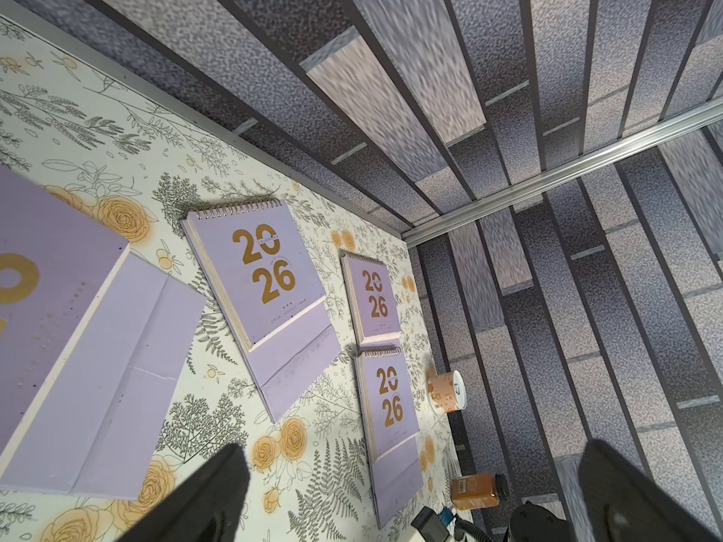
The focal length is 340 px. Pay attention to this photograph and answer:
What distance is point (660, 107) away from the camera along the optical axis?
0.623 m

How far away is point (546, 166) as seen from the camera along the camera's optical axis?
76.6 centimetres

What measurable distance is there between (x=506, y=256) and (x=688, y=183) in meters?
0.406

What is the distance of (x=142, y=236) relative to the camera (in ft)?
1.062

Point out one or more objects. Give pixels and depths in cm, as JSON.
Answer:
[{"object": "amber bottle", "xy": [476, 486], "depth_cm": 65.4}]

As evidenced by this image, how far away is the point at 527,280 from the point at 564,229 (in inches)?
5.61

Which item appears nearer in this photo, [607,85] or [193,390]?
[193,390]

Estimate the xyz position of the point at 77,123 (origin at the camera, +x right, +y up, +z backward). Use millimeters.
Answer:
(-223, 111, -308)

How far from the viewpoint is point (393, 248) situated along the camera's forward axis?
80.9cm

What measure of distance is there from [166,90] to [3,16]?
0.134 metres

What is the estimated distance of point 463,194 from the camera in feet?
2.670

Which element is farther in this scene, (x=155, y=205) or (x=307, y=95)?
(x=307, y=95)

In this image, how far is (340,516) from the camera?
41.3 centimetres

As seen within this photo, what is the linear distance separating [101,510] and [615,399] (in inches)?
32.15

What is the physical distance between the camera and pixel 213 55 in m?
0.390

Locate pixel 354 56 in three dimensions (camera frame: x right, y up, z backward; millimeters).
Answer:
(-5, 247, -422)

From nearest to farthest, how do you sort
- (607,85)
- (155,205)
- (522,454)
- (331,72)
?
(155,205)
(331,72)
(607,85)
(522,454)

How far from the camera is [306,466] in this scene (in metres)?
0.395
